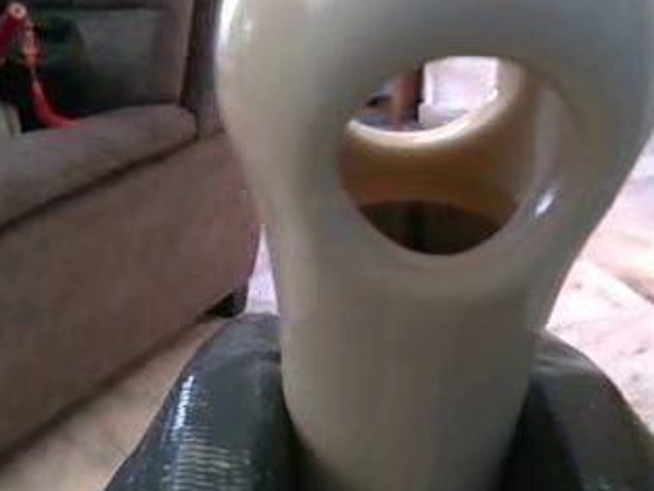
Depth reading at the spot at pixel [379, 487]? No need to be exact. Roughly 3 inches.
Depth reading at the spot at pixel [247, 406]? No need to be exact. Roughly 3 inches.
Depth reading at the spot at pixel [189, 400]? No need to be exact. Roughly 3 inches.
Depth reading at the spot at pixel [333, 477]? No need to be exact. Roughly 3 inches.
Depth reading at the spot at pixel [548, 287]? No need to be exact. Roughly 3 inches.
